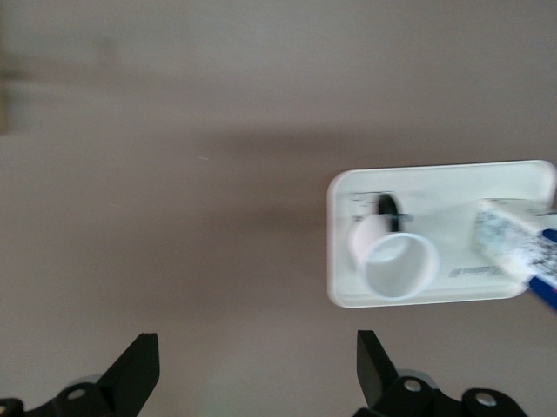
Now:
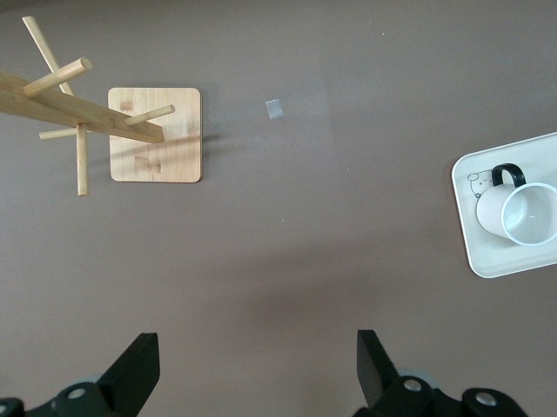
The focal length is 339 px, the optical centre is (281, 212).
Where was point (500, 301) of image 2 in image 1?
[354, 329]
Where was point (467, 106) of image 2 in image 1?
[371, 107]
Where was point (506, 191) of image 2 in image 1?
[384, 230]
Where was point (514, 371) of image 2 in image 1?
[350, 390]
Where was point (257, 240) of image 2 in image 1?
[81, 221]
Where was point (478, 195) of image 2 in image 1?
[359, 219]
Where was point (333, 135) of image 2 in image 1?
[189, 109]
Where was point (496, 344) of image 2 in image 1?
[339, 366]
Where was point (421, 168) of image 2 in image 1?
[297, 174]
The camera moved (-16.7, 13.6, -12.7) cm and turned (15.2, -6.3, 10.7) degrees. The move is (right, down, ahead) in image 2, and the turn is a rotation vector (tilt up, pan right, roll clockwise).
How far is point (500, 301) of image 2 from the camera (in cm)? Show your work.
Match in image 1: (354, 329)
Lens distortion: small
With the camera's turn undone = (354, 329) rotated by (-15.2, 6.3, -10.7) degrees = (441, 426)
Parallax in y = 426 - 301 = 125 px
Pixels from centre = 426 - 212 = 214 px
Depth = (focal length · move down - pixels from centre · move ahead) / parallax = (339 · 13.6 - 214 · (-12.7)) / 125 = (4610.4 - (-2717.8)) / 125 = 7328.2 / 125 = 58.6 cm
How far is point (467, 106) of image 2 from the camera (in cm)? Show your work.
Match in image 1: (371, 107)
Lens distortion: small
With the camera's turn undone = (371, 107) rotated by (-15.2, 6.3, -10.7) degrees = (394, 180)
Parallax in y = 180 - 106 = 74 px
Pixels from centre = 180 - 212 = -32 px
Depth = (focal length · move down - pixels from centre · move ahead) / parallax = (339 · 13.6 - (-32) · (-12.7)) / 74 = (4610.4 - 406.4) / 74 = 4204 / 74 = 56.8 cm
